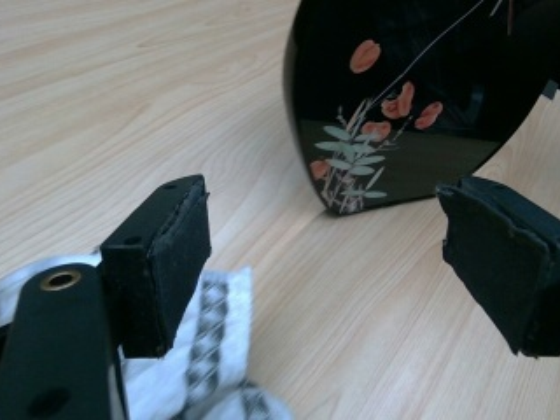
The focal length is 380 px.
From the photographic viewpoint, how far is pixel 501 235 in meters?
0.077

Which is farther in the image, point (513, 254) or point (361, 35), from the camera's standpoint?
point (361, 35)

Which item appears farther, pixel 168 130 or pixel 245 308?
pixel 168 130

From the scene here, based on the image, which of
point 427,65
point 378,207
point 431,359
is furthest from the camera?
point 378,207

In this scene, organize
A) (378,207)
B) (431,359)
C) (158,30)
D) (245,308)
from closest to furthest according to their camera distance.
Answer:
(245,308) → (431,359) → (378,207) → (158,30)

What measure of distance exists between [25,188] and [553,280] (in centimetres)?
26.1

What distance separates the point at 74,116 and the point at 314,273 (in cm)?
19.8

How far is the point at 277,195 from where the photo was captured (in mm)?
266

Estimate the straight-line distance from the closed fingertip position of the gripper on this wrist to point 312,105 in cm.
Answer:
9.7

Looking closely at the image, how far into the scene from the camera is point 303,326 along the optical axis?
0.706 ft

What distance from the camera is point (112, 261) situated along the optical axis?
0.073 metres

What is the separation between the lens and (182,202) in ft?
0.302

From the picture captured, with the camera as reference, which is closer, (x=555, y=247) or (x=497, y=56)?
(x=555, y=247)

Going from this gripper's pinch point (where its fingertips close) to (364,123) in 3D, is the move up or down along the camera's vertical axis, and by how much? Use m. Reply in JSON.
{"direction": "up", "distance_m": 0.044}

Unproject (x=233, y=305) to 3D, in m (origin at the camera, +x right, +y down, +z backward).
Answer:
(-0.020, 0.042, -0.167)

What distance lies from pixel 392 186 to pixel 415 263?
5.5cm

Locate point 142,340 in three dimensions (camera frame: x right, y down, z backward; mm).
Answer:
(-28, 26, -79)

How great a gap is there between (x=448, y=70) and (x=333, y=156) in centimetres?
7.8

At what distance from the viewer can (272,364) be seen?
0.200 metres

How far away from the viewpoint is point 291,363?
0.203 meters

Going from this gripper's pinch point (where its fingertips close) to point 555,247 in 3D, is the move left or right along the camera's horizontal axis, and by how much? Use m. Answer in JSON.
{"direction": "right", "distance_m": 0.038}

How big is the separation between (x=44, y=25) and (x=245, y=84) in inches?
6.67

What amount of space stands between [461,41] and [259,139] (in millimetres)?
154

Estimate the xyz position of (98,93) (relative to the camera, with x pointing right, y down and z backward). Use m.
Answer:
(-0.134, -0.086, -0.289)

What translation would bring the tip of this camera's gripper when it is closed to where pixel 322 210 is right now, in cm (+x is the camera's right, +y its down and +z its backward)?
(1.9, 0.5, -15.9)

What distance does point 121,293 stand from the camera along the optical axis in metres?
0.075

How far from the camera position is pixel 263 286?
22.5cm
